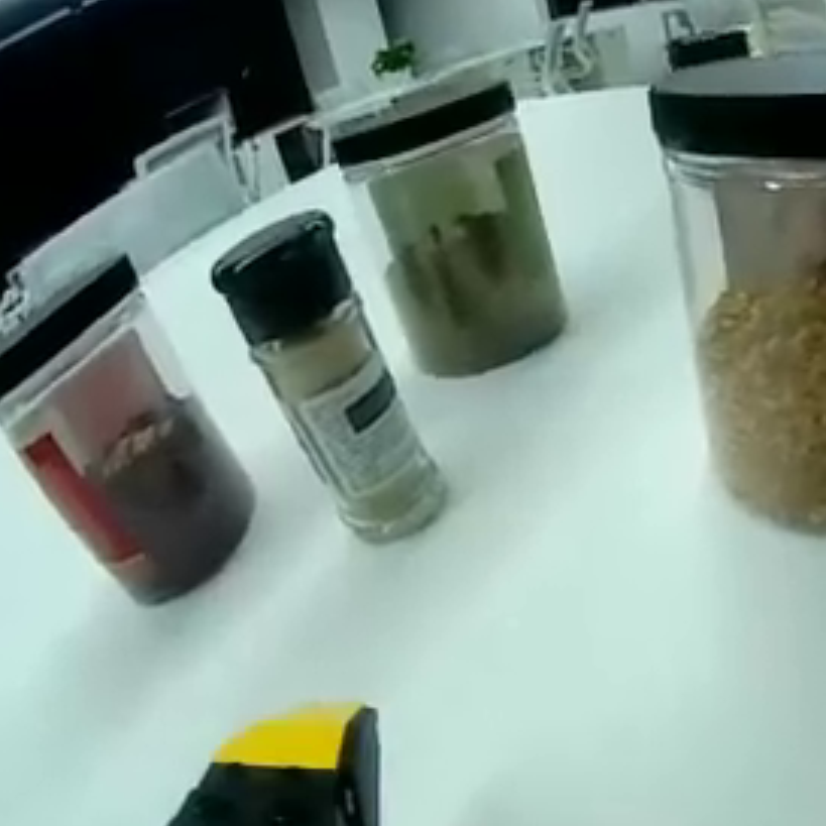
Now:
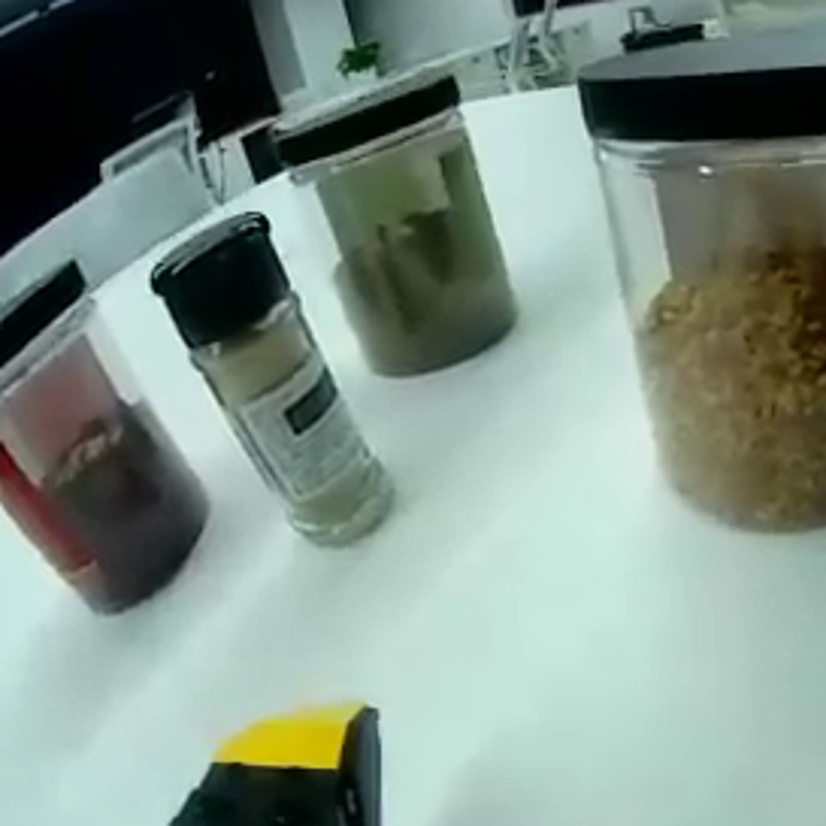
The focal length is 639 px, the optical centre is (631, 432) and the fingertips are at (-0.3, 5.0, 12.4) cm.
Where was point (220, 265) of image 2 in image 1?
[285, 263]
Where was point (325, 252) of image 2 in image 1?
[377, 251]
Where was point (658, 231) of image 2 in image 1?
[717, 241]
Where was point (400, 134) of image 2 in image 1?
[457, 137]
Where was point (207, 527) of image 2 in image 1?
[253, 521]
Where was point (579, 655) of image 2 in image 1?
[632, 653]
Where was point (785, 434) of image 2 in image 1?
out of view
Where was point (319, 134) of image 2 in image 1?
[373, 135]
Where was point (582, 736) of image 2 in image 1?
[630, 735]
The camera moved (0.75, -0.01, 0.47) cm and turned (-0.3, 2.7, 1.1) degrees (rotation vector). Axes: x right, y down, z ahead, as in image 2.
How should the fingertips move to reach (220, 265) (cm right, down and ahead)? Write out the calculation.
Match in image 1: (285, 263)
Lens distortion: too large to triangulate
Depth ≈ 14.1 cm
Right of the camera ≈ -11.0 cm
Down from the camera ≈ -4.5 cm
From the fingertips = (right, down, depth) - fingertips = (-11.0, -4.5, 14.1) - (-0.3, 5.0, 12.4) = (-10.7, -9.5, 1.7) cm
Between the fingers? no
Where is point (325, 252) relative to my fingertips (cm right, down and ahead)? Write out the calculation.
Match in image 1: (377, 251)
Lens distortion: too large to triangulate
Depth ≈ 24.9 cm
Right of the camera ≈ -13.4 cm
Down from the camera ≈ -7.9 cm
From the fingertips = (right, down, depth) - fingertips = (-13.4, -7.9, 24.9) - (-0.3, 5.0, 12.4) = (-13.1, -12.9, 12.5) cm
Between the fingers? no
